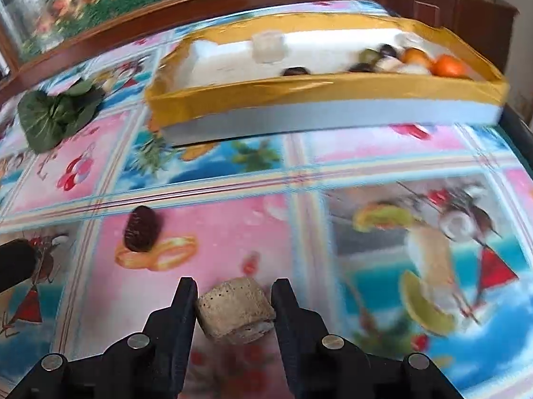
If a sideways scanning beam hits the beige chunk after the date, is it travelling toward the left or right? right
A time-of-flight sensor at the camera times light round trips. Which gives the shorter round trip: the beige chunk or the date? the beige chunk
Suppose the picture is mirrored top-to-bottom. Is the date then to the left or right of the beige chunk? left
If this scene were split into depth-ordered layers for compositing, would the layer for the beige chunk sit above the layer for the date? yes
